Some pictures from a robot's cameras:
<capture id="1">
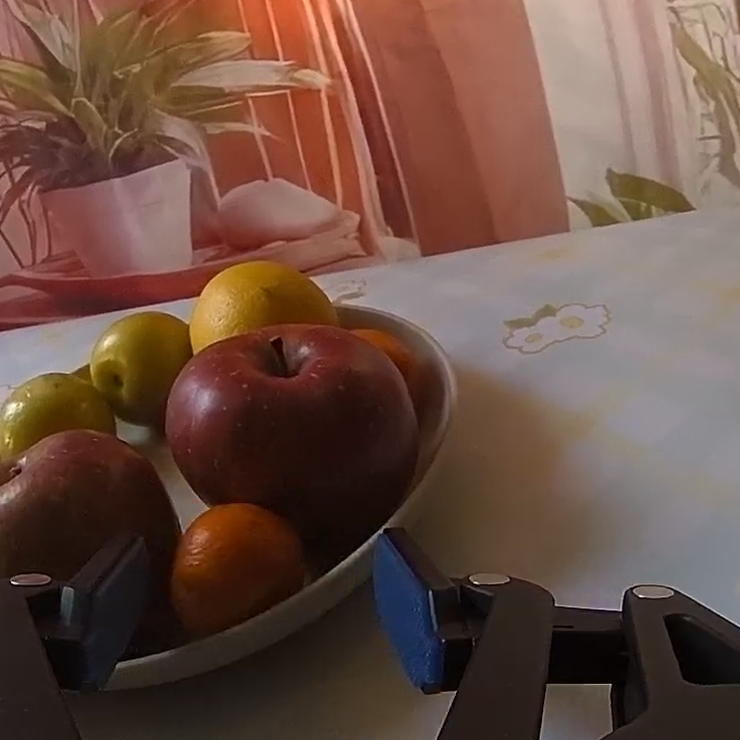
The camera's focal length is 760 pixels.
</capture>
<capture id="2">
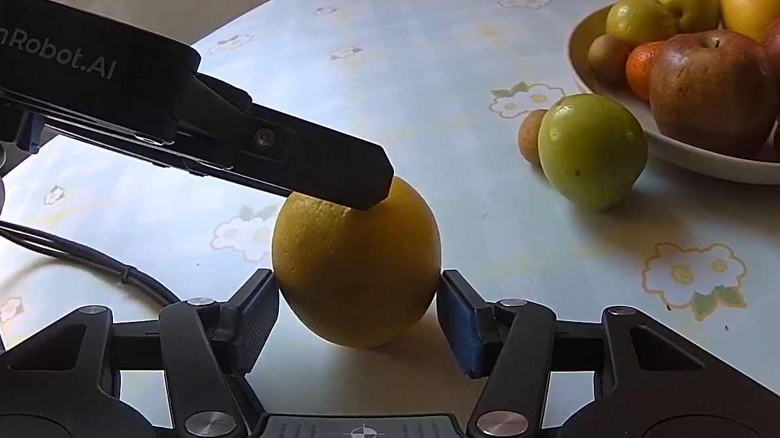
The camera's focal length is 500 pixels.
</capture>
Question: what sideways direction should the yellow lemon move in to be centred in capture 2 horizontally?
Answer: Left

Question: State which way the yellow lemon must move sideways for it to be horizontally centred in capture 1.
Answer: Right

